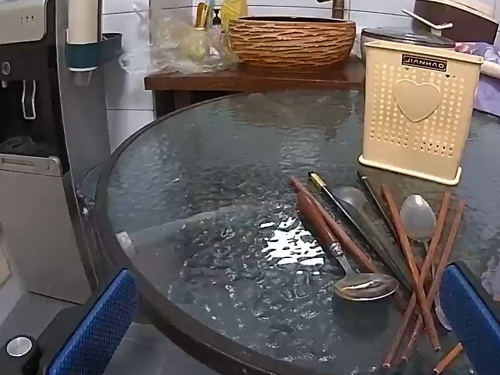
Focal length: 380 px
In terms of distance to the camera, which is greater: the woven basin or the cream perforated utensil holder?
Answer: the woven basin
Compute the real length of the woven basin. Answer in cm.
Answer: 35.1cm
